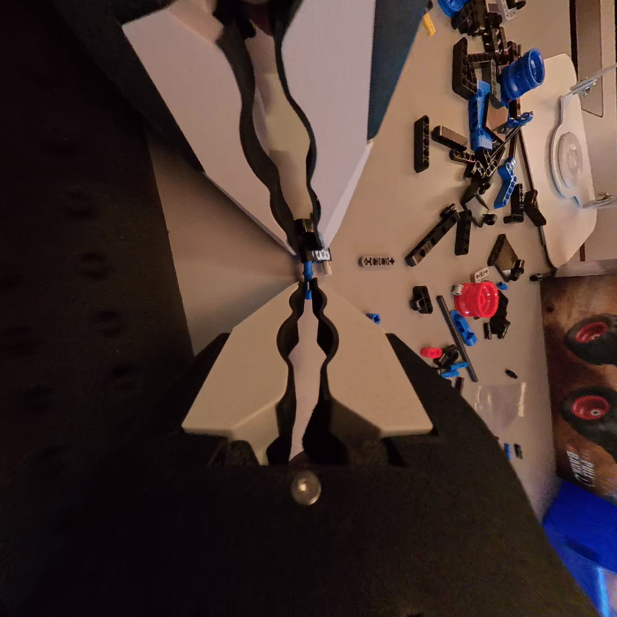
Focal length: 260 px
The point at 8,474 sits 0.084 meters from the camera.
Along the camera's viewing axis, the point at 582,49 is 0.345 meters out.
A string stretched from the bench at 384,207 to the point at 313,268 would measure 0.076 meters.
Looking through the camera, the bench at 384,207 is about 0.187 meters away.
